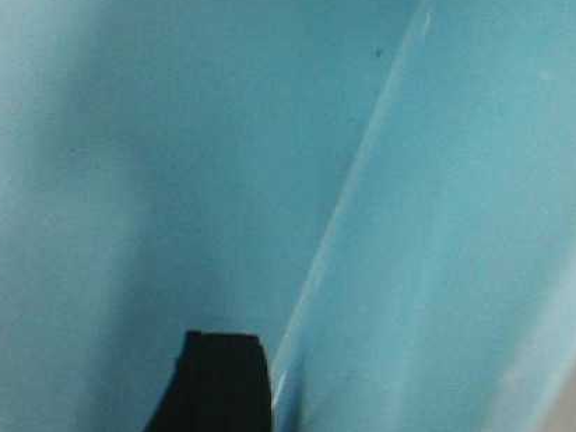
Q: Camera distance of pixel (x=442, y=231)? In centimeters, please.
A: Roughly 9.6 centimeters
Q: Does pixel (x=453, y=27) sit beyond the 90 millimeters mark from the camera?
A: Yep
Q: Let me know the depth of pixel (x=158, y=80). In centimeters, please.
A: Roughly 13.7 centimeters
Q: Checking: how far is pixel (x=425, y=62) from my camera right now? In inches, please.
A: Roughly 5.0 inches
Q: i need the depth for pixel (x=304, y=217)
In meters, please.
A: Roughly 0.147 meters
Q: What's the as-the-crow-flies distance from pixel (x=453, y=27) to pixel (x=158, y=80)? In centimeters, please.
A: Roughly 5.8 centimeters
